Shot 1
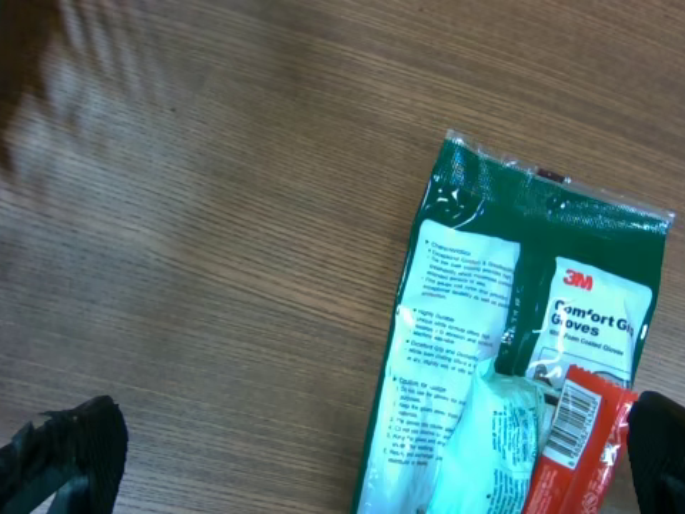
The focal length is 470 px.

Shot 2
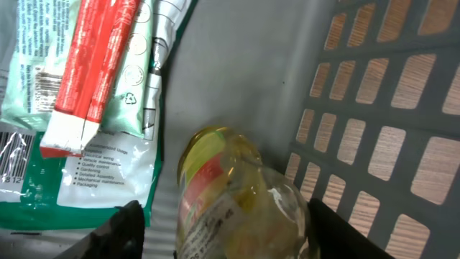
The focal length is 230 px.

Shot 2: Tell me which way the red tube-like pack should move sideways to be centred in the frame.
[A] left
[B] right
B
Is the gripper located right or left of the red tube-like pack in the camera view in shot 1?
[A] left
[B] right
A
